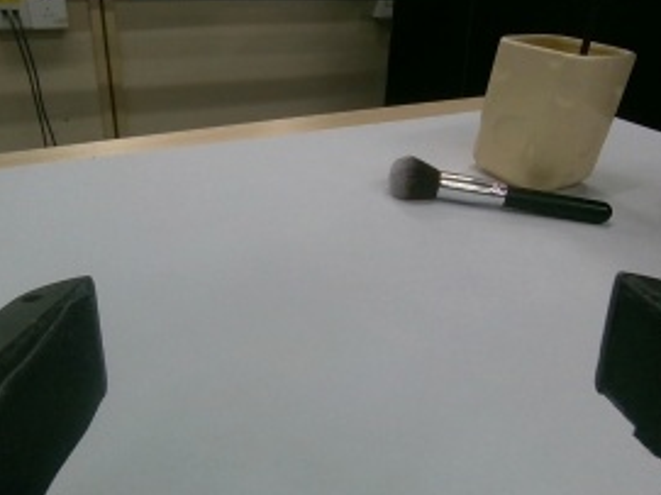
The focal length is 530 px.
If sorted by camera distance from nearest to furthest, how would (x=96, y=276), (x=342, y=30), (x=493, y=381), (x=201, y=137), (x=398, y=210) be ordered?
1. (x=493, y=381)
2. (x=96, y=276)
3. (x=398, y=210)
4. (x=201, y=137)
5. (x=342, y=30)

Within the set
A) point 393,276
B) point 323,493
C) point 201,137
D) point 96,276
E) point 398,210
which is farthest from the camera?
point 201,137

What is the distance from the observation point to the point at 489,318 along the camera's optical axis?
29.3cm

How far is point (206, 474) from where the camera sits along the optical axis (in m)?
0.191

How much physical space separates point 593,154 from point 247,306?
0.323 meters

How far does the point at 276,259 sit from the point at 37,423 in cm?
25.8

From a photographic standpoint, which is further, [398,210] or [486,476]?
[398,210]

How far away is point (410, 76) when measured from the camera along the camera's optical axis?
151.3 centimetres

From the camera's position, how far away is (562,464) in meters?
0.214

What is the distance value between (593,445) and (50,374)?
0.224 metres

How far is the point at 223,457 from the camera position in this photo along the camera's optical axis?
198 mm

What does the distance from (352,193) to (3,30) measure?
1225mm

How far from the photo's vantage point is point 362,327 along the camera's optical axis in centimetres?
27.4

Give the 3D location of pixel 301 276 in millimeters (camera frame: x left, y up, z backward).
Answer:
(17, -17, -308)

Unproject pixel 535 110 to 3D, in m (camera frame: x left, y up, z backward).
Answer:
(-0.154, 0.103, -0.412)

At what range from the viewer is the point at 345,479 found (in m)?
0.196

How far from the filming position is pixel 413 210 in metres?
0.397

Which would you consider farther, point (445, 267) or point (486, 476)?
point (445, 267)

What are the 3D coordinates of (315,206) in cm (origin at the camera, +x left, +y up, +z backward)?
(1.1, 3.0, -38.8)

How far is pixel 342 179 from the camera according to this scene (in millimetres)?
435

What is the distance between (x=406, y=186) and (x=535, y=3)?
1049mm

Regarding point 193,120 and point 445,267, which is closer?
point 445,267

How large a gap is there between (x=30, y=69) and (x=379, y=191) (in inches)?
48.86
